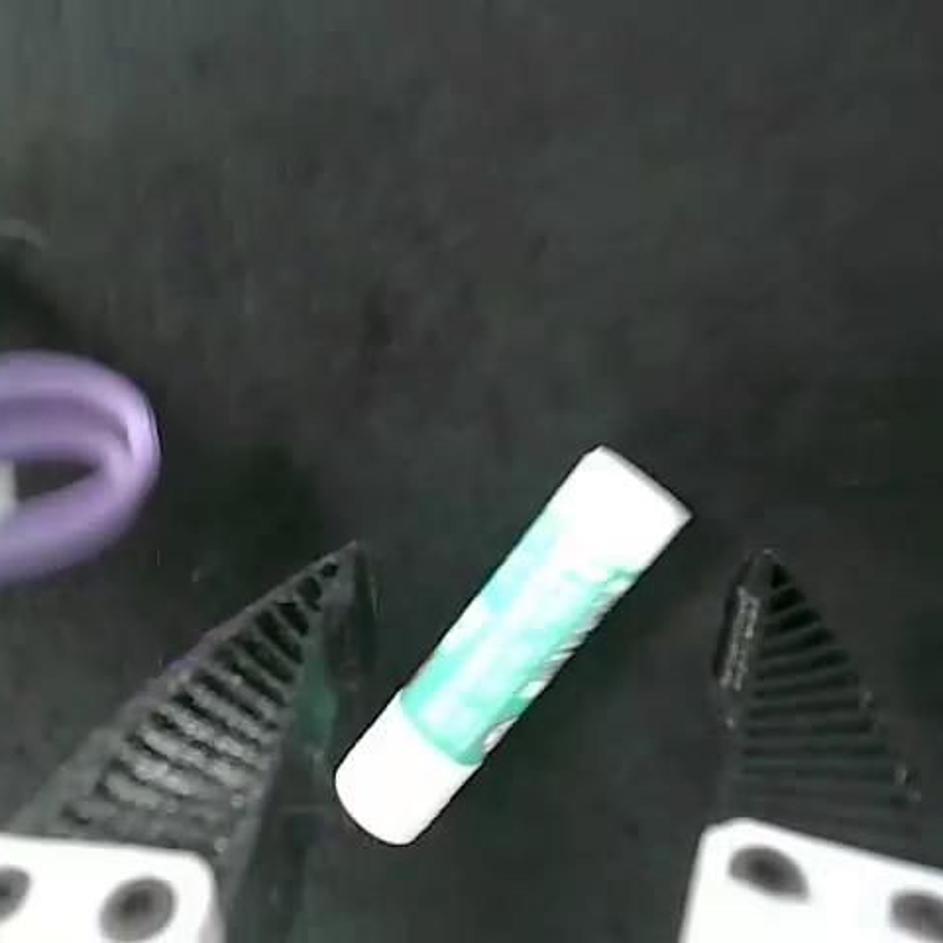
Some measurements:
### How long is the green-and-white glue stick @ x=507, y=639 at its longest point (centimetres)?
8 centimetres.

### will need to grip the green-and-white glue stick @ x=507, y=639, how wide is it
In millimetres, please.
19 millimetres.

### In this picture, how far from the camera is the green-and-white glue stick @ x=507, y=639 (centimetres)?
16 centimetres.

